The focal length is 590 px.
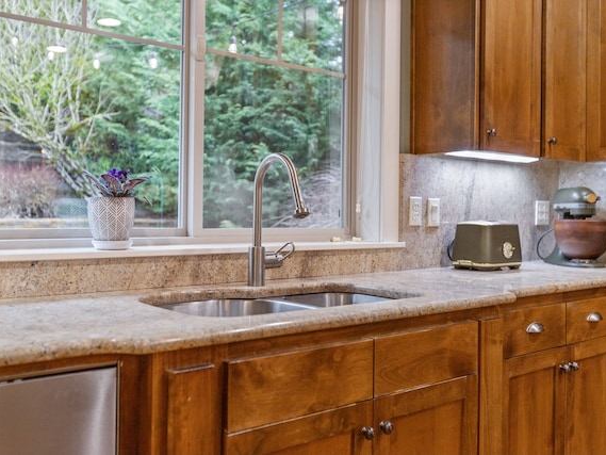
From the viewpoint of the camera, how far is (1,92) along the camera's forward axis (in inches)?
62.6

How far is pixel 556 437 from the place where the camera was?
6.70ft

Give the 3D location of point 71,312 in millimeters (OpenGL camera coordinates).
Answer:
(-495, -182, -1248)

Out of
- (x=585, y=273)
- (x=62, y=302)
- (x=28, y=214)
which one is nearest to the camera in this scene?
(x=62, y=302)

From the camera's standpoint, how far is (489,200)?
8.95 feet

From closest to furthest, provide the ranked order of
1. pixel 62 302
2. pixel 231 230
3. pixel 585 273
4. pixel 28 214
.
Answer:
pixel 62 302 < pixel 28 214 < pixel 231 230 < pixel 585 273

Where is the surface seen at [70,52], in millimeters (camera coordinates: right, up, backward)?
(-677, 509, -1699)

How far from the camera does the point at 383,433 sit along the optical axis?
55.1 inches

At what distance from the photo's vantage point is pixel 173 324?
114 cm

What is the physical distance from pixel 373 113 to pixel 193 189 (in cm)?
82

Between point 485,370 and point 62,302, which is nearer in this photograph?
point 62,302

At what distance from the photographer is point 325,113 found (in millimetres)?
2341

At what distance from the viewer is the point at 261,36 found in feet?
6.99

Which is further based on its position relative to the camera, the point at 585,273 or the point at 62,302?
the point at 585,273

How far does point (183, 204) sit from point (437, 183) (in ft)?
3.63

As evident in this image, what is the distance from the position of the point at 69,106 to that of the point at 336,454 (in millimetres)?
1207

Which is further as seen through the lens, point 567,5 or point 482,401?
point 567,5

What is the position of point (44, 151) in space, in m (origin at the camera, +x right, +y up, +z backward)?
(-0.74, 0.22, -1.66)

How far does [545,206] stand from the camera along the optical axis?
3.04m

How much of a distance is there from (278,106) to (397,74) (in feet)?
1.68

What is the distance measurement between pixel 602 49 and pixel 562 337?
1427 mm

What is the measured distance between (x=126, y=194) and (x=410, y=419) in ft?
3.20

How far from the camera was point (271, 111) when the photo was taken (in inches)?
85.2
